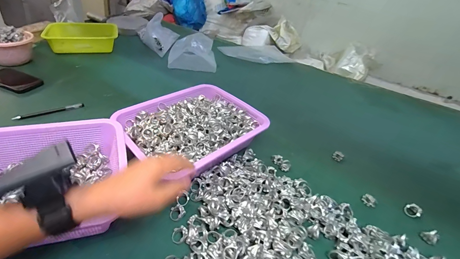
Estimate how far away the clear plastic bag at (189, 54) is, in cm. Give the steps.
Opposite edges: (167, 57), (214, 58)
True size ~ 20.4 cm
Size in the image = sqrt((214 - 167)**2 + (58 - 57)**2) = 47 px
Focal length ~ 240 px
Distance = focal length * true size / size in the image = 240 * 20.4 / 47 = 104.2 cm
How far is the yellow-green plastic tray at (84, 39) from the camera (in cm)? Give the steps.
Opposite edges: (40, 35), (118, 35)
True size ~ 31.8 cm
Size in the image = 118 - 40 = 78 px
Distance = focal length * true size / size in the image = 240 * 31.8 / 78 = 97.8 cm
